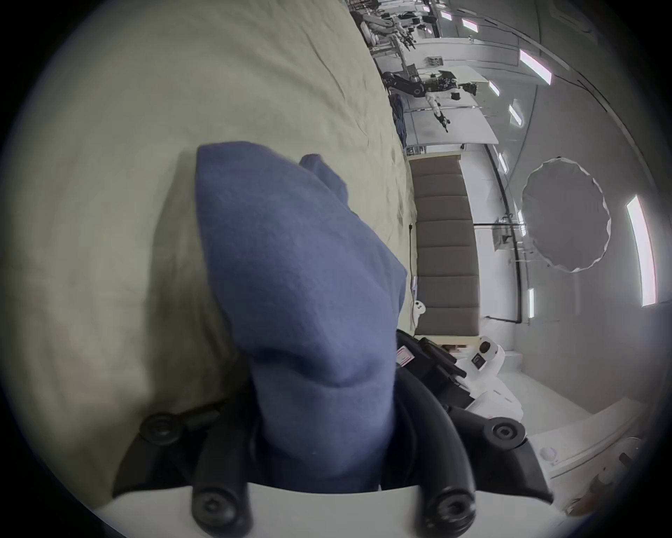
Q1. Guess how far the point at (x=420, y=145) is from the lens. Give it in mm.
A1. That's 2295 mm.

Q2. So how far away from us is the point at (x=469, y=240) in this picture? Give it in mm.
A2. About 911 mm.

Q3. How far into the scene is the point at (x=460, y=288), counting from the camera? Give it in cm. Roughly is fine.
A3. Looks like 89 cm.

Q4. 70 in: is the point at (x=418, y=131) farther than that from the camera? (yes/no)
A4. yes

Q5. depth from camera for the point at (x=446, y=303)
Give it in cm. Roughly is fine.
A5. 91 cm.

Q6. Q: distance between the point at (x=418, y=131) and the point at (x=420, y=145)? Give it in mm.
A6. My estimate is 349 mm.

